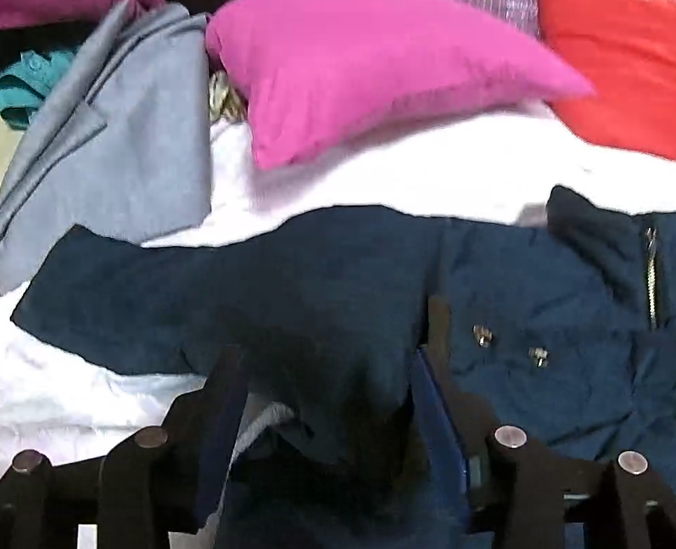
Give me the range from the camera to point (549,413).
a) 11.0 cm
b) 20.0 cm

b)

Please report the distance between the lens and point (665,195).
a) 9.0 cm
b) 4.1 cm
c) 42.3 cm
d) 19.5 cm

c)

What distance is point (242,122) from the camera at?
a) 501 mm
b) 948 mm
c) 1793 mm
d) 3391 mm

a)

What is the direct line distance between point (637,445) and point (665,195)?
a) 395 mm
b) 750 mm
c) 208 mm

a)

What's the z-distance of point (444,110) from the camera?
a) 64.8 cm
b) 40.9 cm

b)

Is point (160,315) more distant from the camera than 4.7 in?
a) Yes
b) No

a)

